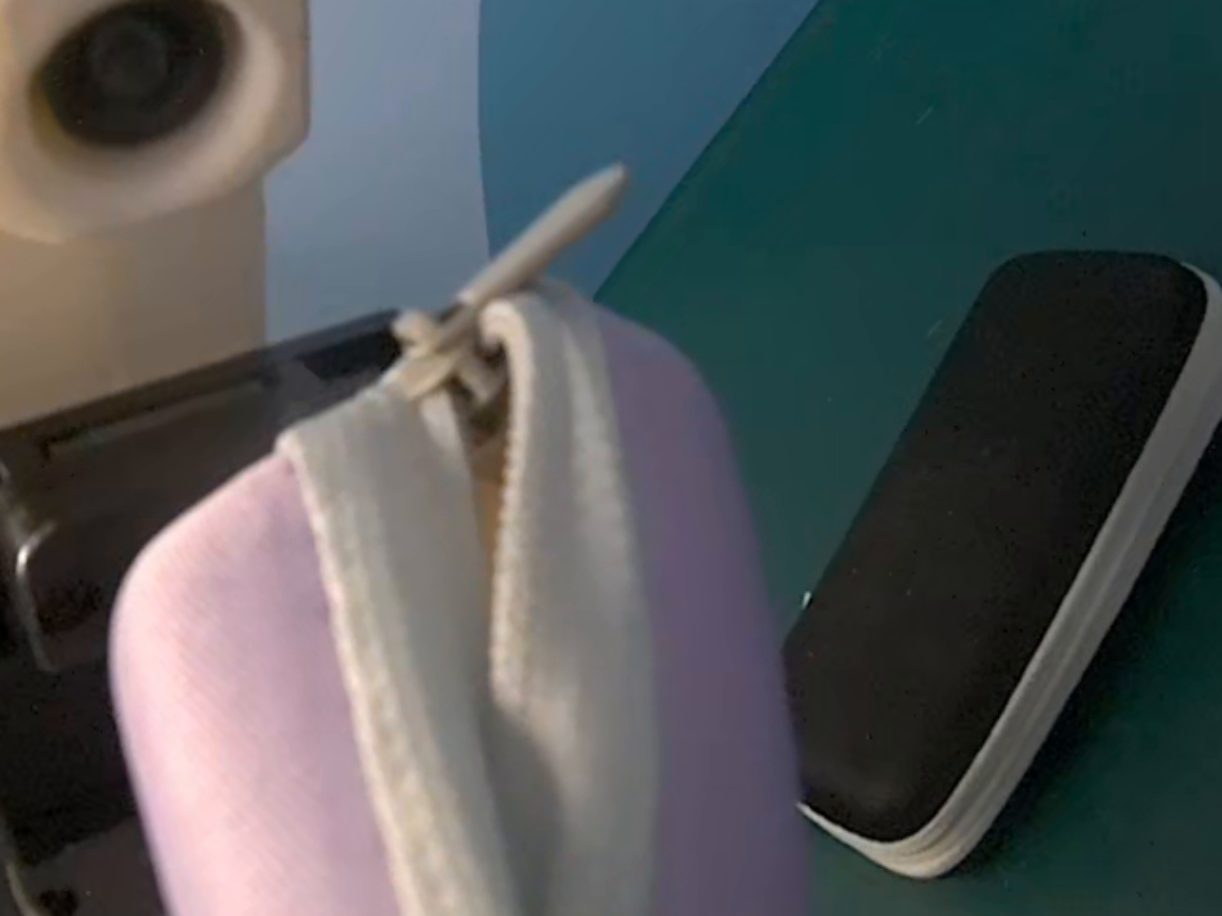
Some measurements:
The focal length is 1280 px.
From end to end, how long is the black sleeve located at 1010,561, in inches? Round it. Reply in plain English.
The longest visible dimension of the black sleeve located at 1010,561 is 7 inches.
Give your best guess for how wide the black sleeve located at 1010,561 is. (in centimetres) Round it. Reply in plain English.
To grasp the black sleeve located at 1010,561, the gripper must open about 8 centimetres.
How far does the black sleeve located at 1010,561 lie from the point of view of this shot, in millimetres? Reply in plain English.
The black sleeve located at 1010,561 lies at roughly 342 millimetres from the camera.
